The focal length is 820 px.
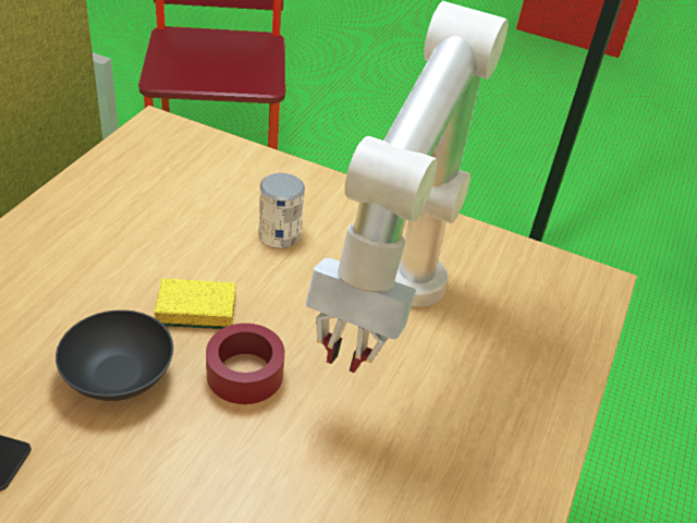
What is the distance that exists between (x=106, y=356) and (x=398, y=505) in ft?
1.52

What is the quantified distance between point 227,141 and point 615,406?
4.429ft

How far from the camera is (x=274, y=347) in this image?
3.808ft

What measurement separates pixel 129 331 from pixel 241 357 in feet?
0.55

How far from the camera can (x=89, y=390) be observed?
1.12 m

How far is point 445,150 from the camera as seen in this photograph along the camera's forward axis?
114.2 cm

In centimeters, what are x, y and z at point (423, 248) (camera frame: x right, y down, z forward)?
(11.4, -1.9, 126.1)

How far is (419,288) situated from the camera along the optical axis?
1301 mm

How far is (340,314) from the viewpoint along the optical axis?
102.2 cm

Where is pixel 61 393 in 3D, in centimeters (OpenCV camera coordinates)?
(-39.4, 18.2, 112.2)

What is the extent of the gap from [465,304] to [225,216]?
1.459 feet

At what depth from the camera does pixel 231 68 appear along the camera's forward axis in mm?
2556

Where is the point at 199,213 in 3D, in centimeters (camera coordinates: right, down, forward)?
(-26.1, -8.5, 144.1)

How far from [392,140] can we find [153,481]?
1.709 feet

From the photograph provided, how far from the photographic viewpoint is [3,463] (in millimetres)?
1024

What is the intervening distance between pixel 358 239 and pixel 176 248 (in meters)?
0.49

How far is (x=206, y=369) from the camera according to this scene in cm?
115.2

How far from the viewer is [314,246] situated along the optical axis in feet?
4.60
